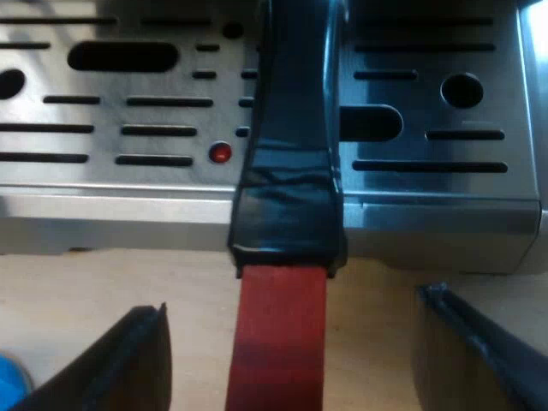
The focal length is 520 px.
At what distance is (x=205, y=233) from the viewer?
24.5 centimetres

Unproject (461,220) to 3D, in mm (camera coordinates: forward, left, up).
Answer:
(225, -77, -2)

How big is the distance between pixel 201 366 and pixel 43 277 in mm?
101

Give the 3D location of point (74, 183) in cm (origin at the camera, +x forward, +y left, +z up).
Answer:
(24.1, 9.5, 1.4)

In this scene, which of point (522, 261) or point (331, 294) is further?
point (331, 294)

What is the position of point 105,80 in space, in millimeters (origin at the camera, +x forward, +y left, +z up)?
(259, 87, 66)

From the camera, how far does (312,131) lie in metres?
0.12

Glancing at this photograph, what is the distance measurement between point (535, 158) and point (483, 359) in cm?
17.2

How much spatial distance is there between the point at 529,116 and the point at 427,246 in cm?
7.4

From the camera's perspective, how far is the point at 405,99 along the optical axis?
244mm

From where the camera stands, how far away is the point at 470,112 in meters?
0.24

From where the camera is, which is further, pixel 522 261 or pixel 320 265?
pixel 522 261

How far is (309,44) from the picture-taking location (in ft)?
0.44

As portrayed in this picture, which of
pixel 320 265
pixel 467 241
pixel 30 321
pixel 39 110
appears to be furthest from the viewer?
pixel 30 321

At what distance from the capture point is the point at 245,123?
246mm

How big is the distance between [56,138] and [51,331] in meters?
0.10

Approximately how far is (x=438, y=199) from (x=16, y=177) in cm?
19.1

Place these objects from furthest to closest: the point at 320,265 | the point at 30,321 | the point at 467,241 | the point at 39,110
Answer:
1. the point at 30,321
2. the point at 39,110
3. the point at 467,241
4. the point at 320,265

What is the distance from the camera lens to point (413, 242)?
0.24m

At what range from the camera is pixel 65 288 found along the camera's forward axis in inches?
11.11

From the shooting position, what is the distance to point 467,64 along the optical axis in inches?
9.78

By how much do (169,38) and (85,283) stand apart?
0.14 m

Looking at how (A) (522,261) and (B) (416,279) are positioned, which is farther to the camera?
(B) (416,279)
